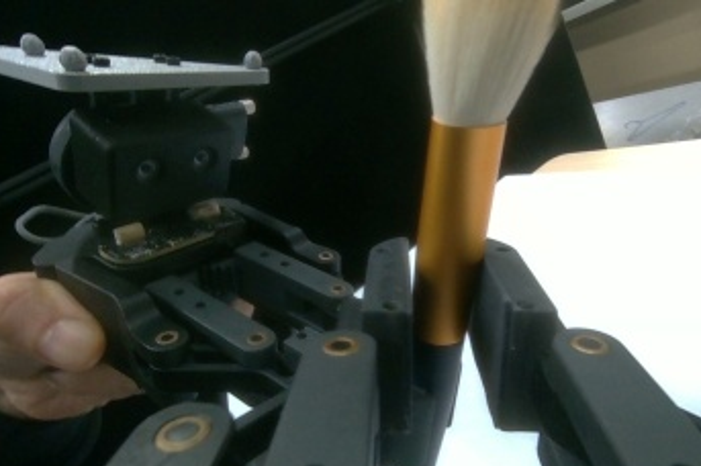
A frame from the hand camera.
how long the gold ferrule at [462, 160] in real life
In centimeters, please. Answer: 4.6 cm
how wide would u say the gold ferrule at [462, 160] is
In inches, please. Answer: 0.5 in
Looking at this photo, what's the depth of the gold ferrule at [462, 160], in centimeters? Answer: 8.4 cm
